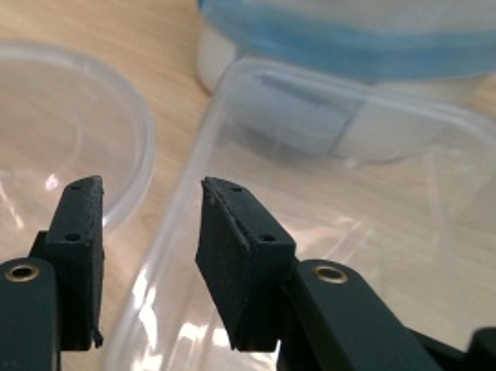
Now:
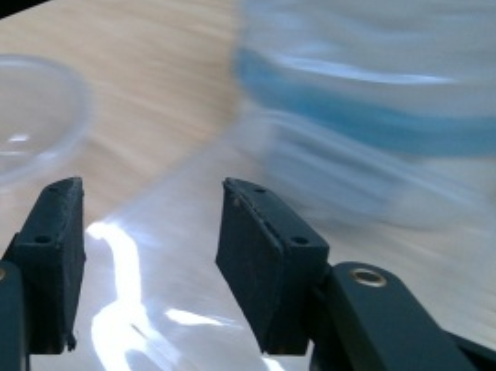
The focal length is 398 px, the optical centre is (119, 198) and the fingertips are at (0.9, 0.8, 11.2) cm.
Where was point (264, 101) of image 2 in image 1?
[226, 30]
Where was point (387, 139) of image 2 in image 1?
[345, 63]
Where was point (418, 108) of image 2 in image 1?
[377, 24]
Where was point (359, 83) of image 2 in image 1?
out of view
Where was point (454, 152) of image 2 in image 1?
[410, 75]
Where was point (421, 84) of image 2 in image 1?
out of view
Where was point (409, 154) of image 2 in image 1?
[366, 79]
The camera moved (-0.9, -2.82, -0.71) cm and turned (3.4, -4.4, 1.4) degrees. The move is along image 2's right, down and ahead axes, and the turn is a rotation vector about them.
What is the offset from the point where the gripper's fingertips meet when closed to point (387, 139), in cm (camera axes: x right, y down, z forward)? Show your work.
In image 1: (345, 63)
Lens distortion: small
With the camera's turn undone = (345, 63) rotated by (-3.4, 4.4, -1.4) degrees = (379, 77)
Disparity in y = 77 - 139 = -62 px
Pixels from centre = 77 - 198 = -121 px
Depth = (focal length * move down - pixels from centre * move ahead) / disparity = (398 * (-2.82) - (-121) * (-0.71)) / (-62) = (-1122.36 - 85.91) / (-62) = -1208.27 / (-62) = 19.5 cm
Right of the camera = (x - centre x) * depth / focal length = (387 - 119) * 19.5 / 398 = 13.1 cm
Down from the camera = (y - centre y) * depth / focal length = (139 - 198) * 19.5 / 398 = -2.9 cm
From the fingertips = (right, down, depth) - fingertips = (13.1, -2.9, 19.5) - (0.9, 0.8, 11.2) = (12.2, -3.7, 8.3) cm
Would closing now pinch that exact spot? no
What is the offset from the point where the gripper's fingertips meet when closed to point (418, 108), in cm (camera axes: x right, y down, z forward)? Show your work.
In image 1: (377, 24)
Lens distortion: small
With the camera's turn undone = (377, 24) rotated by (-3.4, 4.4, -1.4) degrees = (411, 36)
Disparity in y = 36 - 108 = -72 px
Pixels from centre = 36 - 198 = -162 px
Depth = (focal length * move down - pixels from centre * move ahead) / disparity = (398 * (-2.82) - (-162) * (-0.71)) / (-72) = (-1122.36 - 115.02) / (-72) = -1237.38 / (-72) = 17.2 cm
Right of the camera ≈ 13.1 cm
Down from the camera ≈ -3.9 cm
From the fingertips = (right, down, depth) - fingertips = (13.1, -3.9, 17.2) - (0.9, 0.8, 11.2) = (12.2, -4.7, 6.0) cm
Would closing now pinch that exact spot? no
